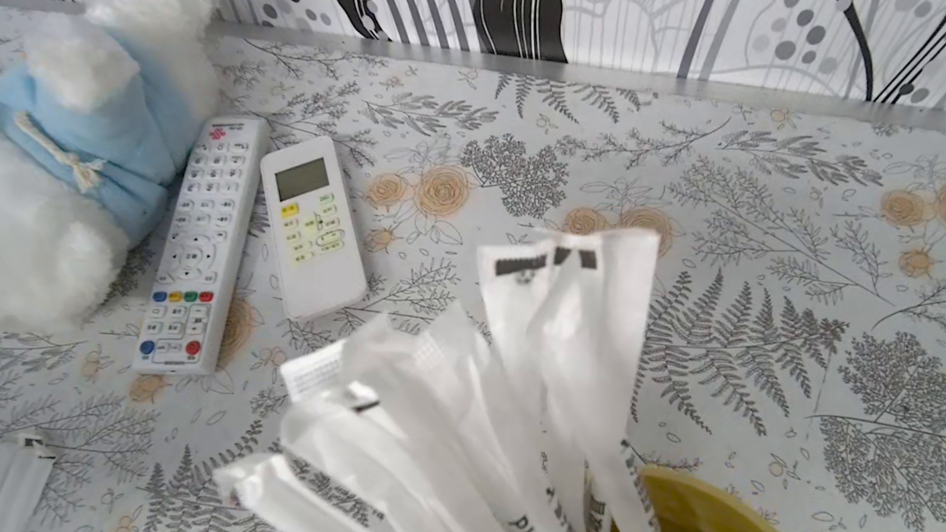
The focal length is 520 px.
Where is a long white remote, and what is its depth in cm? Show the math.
Pixel: (181, 334)
Endpoints: (172, 372), (232, 116)
Apparent size = sqrt((232 - 172)^2 + (372 - 116)^2) = 263 px
True size ≈ 17.8 cm
Depth = focal length * true size / apparent size = 520 * 17.8 / 263 = 35.2 cm
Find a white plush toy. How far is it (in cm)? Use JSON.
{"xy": [30, 185], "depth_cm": 29.5}
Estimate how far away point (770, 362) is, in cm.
32.0
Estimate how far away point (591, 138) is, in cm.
38.7
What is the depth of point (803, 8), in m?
0.361
